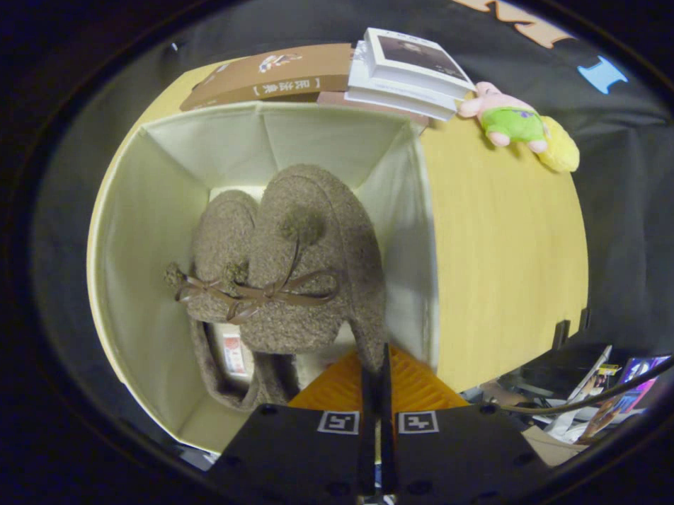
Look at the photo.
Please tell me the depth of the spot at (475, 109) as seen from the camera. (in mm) The range from the camera to the spot at (475, 109) is 320 mm.
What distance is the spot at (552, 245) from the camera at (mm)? In camera coordinates, the spot at (552, 245) has a depth of 339 mm.
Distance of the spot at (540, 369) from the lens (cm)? Along the camera's viewing axis, the spot at (540, 369) is 88.4 cm out.
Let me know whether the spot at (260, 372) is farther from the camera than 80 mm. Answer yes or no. Yes
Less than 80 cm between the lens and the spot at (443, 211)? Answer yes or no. Yes
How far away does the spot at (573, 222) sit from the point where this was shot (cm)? Looking through the camera, the spot at (573, 222) is about 36.4 cm away.
